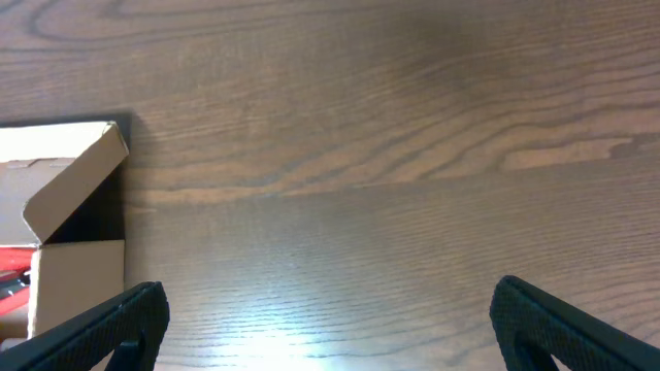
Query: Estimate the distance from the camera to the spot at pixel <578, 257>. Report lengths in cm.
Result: 31.1
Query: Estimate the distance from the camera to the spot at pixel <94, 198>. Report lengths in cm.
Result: 37.8
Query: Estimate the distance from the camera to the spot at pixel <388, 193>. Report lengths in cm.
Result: 33.8
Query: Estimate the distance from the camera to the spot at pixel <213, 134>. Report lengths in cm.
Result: 36.7
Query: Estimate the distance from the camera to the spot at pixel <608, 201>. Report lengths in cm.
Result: 31.2
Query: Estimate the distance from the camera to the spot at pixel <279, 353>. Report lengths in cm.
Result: 33.6
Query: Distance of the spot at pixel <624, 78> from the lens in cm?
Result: 32.1
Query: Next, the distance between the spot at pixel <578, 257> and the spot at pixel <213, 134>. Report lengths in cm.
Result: 38.4
